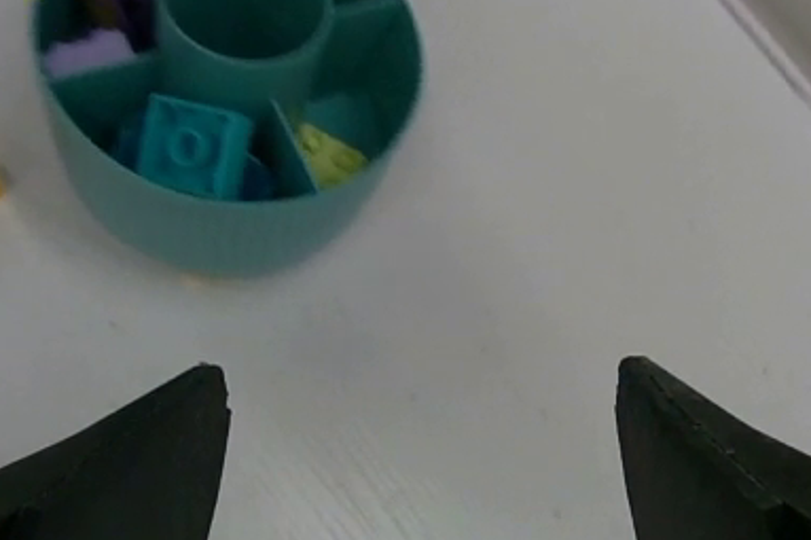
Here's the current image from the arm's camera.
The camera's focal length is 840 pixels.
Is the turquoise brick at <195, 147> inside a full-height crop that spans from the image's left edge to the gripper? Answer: Yes
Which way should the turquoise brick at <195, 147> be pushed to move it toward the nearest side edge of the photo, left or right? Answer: Left
